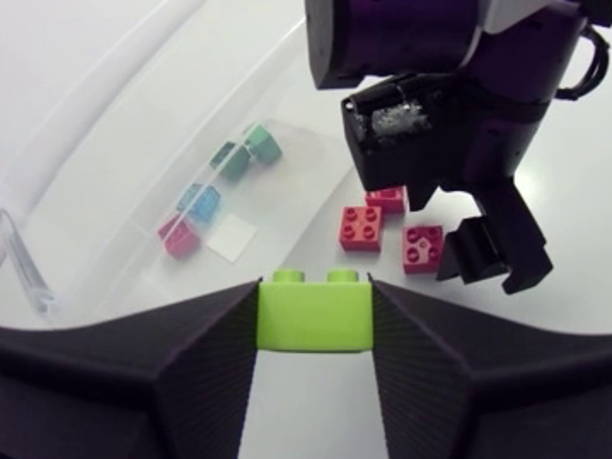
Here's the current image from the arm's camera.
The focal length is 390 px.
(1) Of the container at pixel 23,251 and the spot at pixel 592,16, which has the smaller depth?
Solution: the spot at pixel 592,16
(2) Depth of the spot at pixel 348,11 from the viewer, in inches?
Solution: 4.0 inches
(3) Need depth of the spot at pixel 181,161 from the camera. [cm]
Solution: 17.1 centimetres
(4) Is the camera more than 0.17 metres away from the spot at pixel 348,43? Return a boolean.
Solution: false
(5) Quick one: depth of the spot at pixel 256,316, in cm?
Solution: 10.4 centimetres
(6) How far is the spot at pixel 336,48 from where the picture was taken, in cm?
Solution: 11.3 centimetres
